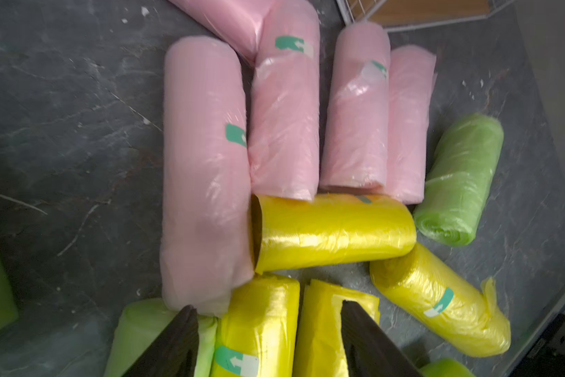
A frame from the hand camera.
Query: Is the green roll seen at column 458, row 182 found to the left or right of the longer pink roll seen at column 355, row 156 in this wrist-cam image?
Result: right
Query: How do I get the longer pink roll seen at column 355, row 156 to the location of the yellow roll seen at column 334, row 229? Answer in camera directions: left/right, up/down, forward/back. Roughly is fine.
Result: left by 22 mm; down by 47 mm; back by 23 mm
Query: hey, quick one: if someone slid the green roll seen at column 458, row 182 over to the yellow roll seen at column 334, row 229, would it be getting closer to the camera or farther from it?
Result: closer
Query: I'm curious, is the longer pink roll seen at column 355, row 156 wider than 100 mm?
Result: nope
